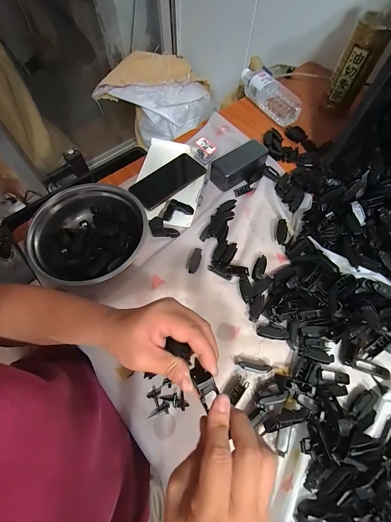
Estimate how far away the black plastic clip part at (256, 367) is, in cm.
37.3
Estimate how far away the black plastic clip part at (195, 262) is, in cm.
44.9
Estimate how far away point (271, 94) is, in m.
0.608
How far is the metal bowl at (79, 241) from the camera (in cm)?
44.1
